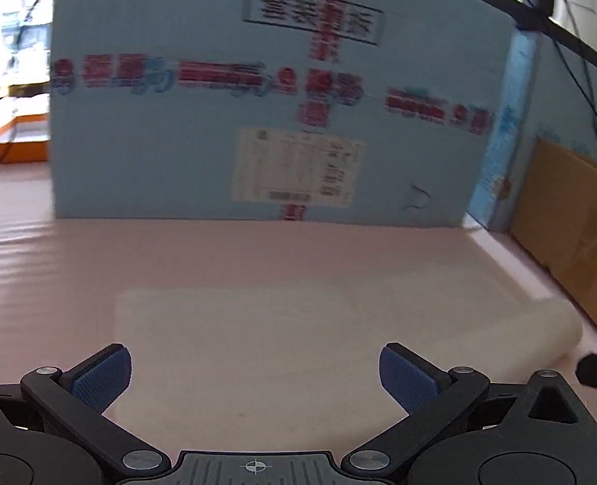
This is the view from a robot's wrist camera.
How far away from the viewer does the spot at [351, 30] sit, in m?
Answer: 0.323 m
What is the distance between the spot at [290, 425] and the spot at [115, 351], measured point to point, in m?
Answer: 0.103 m
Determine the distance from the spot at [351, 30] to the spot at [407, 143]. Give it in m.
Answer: 0.135 m
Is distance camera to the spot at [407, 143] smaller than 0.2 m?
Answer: Nope
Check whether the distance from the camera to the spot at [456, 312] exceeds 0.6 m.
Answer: Nope
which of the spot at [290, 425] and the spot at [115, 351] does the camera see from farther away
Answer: The spot at [290, 425]
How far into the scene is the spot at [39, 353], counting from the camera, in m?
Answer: 0.200 m
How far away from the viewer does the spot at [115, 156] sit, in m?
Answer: 0.311 m
